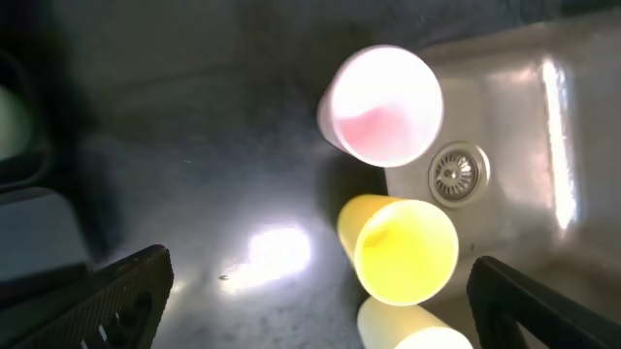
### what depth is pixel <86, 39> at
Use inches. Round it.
9

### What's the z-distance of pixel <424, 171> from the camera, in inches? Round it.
12

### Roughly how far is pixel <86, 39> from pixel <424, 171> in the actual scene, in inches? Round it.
12

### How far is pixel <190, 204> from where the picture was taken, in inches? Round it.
11

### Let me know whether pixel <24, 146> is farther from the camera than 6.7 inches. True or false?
True.

